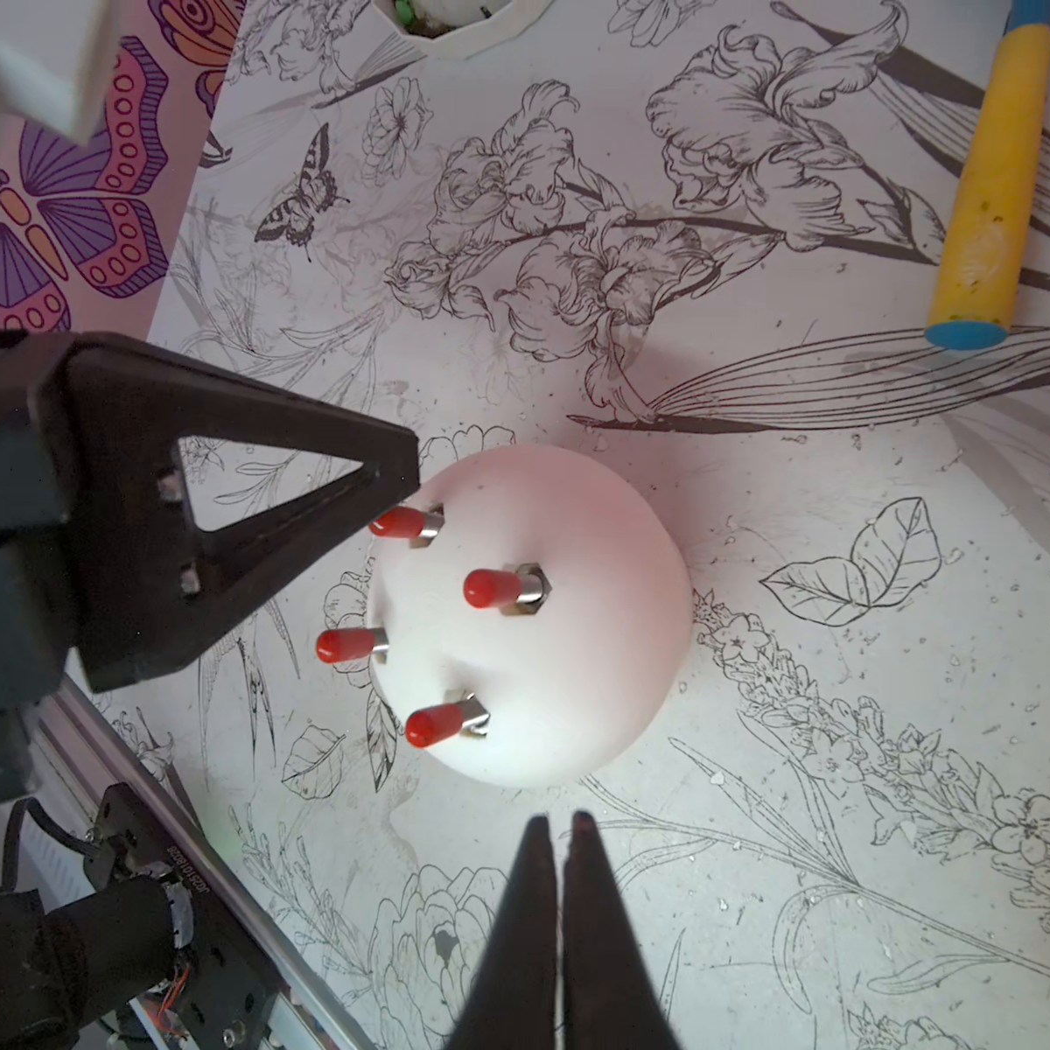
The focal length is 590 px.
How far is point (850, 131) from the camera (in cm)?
24.8
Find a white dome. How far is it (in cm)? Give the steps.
Location: (547, 635)
Edges: (407, 738), (636, 490)
Size in the image = √((636 - 407)² + (738 - 490)²) = 338 px
Physical size ≈ 10.4 cm
Distance = focal length × physical size / size in the image = 590 × 10.4 / 338 = 18.2 cm
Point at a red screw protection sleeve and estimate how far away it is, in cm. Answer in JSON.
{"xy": [489, 587], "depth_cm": 15.3}
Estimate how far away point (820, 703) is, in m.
0.23
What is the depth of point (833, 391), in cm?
24.2
